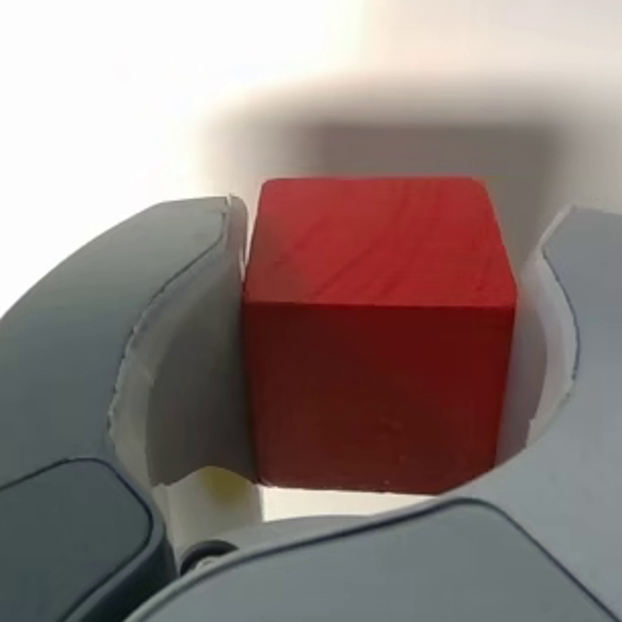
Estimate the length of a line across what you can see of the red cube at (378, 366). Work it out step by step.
True span ≈ 5.1 cm
Edge pixels: (378, 179), (378, 491)
Span in the image = 491 - 179 = 312 px
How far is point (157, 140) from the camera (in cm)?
19.2
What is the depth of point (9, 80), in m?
0.189
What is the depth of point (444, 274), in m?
0.113
